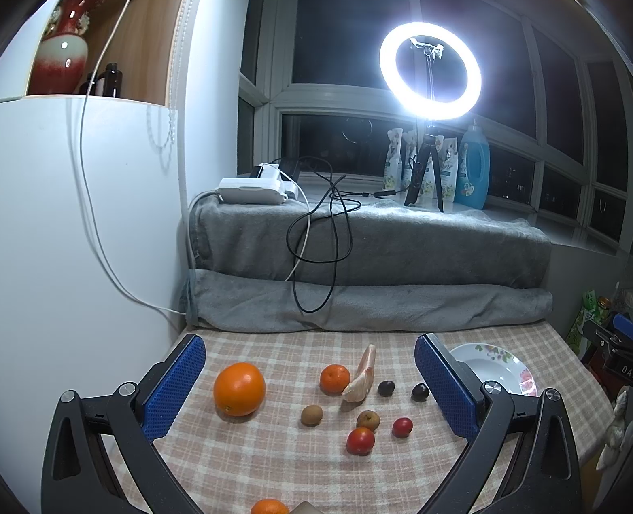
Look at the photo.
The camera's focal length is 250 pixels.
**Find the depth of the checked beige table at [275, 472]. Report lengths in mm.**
Roughly 189 mm

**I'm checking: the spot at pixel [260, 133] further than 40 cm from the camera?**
Yep

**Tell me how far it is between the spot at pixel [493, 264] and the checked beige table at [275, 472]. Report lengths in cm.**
Roughly 53.1 cm

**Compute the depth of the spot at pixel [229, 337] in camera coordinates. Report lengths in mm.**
Roughly 395 mm

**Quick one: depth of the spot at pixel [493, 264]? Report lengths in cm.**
Roughly 43.2 cm

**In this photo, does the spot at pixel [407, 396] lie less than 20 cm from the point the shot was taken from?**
Nope

